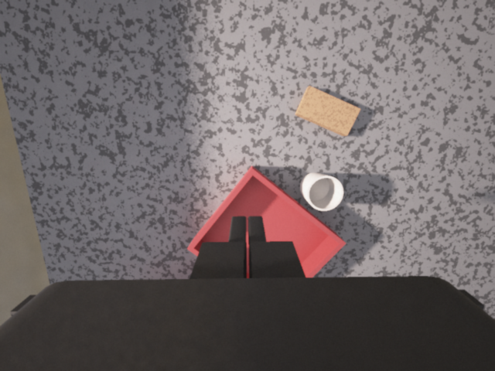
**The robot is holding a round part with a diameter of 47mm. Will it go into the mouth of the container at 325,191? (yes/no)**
no

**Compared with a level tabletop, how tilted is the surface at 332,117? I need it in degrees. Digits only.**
0

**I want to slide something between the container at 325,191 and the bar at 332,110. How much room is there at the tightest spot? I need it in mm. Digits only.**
48

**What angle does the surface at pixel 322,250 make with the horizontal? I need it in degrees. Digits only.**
90

